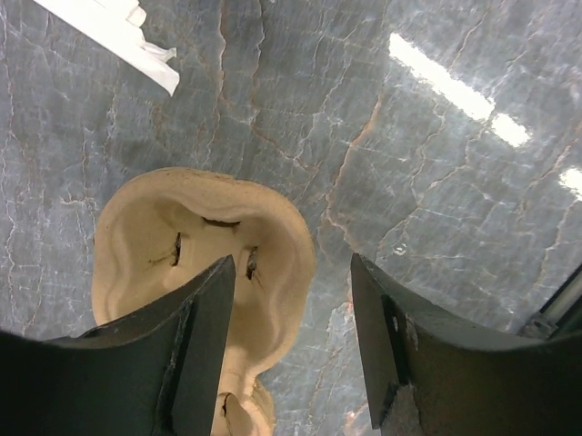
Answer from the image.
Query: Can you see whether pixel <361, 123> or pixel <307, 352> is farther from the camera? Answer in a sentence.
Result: Of the pair pixel <361, 123> and pixel <307, 352>, the one farther out is pixel <307, 352>.
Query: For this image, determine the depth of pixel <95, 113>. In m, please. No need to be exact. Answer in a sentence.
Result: Pixel <95, 113> lies at roughly 0.21 m from the camera.
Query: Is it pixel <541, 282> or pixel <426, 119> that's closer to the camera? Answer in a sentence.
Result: Out of pixel <541, 282> and pixel <426, 119>, closest to the camera is pixel <426, 119>.
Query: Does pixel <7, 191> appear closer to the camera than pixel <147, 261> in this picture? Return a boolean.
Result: false
